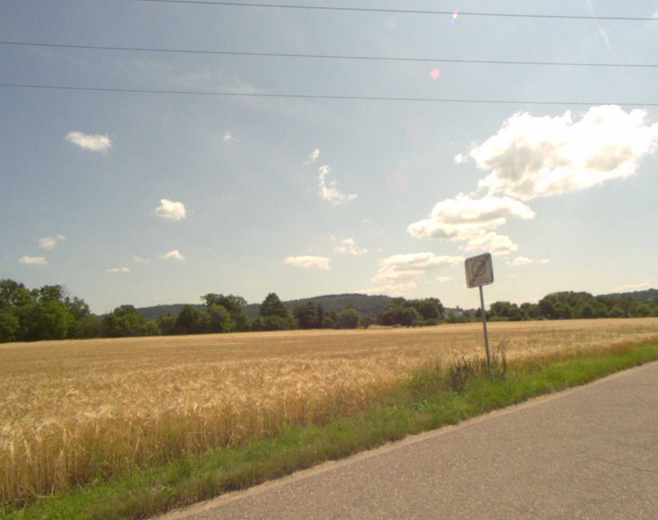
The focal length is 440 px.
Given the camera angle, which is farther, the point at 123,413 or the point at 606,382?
the point at 606,382

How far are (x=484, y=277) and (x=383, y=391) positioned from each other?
3.31 m

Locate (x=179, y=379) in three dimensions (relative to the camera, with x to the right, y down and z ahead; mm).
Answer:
(-3107, 2520, 9083)

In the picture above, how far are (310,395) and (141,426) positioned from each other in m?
2.73

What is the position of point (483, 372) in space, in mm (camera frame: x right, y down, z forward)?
(3134, 2262, 8420)

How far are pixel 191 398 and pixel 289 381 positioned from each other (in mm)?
2038

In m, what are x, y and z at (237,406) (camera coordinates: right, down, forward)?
(-1.39, 2.25, 6.52)

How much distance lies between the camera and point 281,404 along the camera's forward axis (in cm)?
688

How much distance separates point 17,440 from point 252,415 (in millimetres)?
2646

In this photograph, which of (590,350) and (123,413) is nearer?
(123,413)

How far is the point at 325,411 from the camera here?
6.95 metres

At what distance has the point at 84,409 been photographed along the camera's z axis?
248 inches

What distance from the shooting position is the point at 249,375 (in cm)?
946

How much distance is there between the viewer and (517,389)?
8.26 m

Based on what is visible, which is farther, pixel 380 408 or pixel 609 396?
pixel 609 396

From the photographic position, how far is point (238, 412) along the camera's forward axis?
6.12m

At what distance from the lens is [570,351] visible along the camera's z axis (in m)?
13.5

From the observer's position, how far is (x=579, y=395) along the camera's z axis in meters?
8.44

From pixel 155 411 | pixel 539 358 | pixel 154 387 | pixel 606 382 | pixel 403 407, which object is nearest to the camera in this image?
pixel 155 411

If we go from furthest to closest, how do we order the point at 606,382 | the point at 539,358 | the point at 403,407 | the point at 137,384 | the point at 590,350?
the point at 590,350, the point at 539,358, the point at 606,382, the point at 137,384, the point at 403,407

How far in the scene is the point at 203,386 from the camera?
7908mm

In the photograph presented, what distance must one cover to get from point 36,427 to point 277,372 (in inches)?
195

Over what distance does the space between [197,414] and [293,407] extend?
147 centimetres
